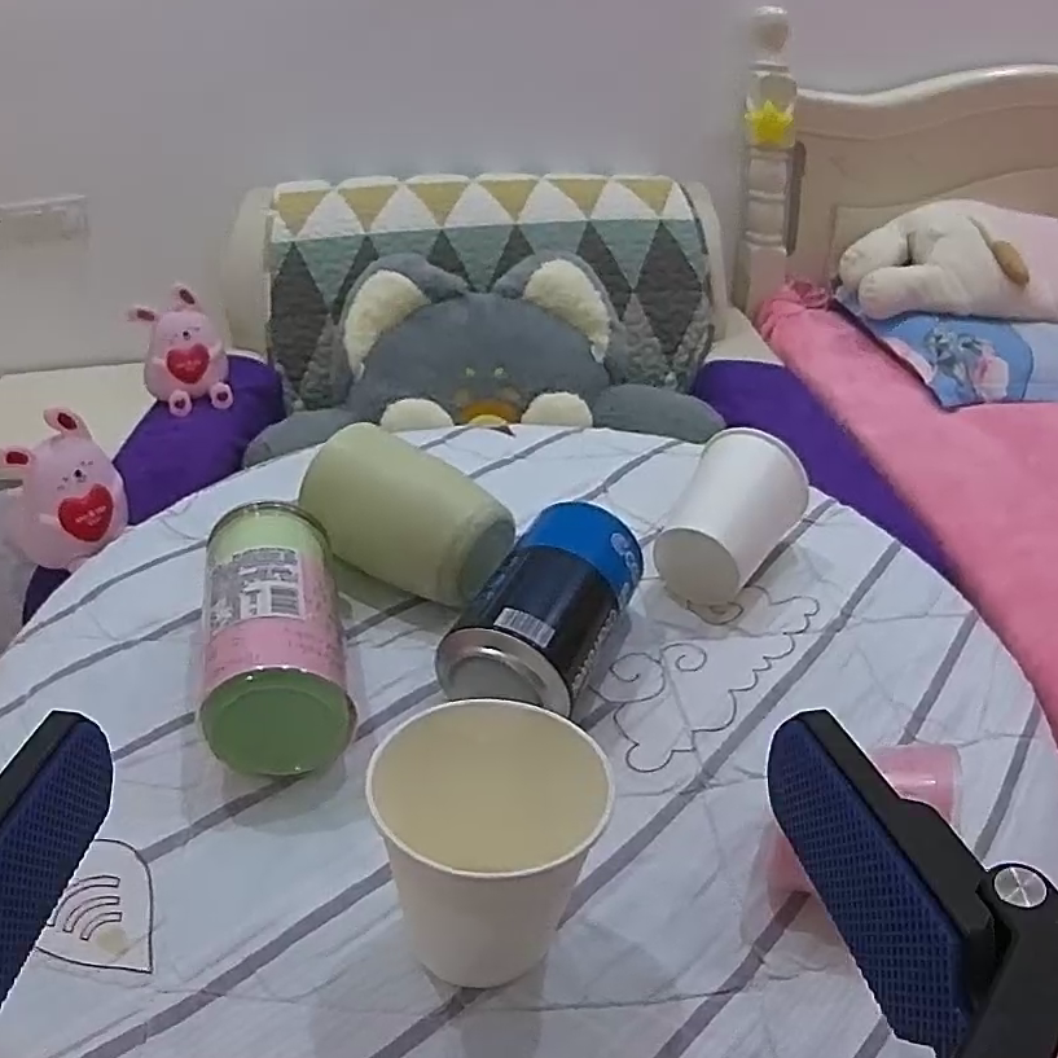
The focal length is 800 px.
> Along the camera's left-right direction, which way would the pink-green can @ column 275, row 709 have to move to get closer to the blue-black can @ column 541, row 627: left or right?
right
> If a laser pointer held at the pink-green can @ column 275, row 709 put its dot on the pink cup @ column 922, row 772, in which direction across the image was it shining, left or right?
right
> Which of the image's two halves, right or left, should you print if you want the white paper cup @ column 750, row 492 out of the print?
left
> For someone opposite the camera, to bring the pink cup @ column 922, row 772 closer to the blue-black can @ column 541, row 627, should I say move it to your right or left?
right
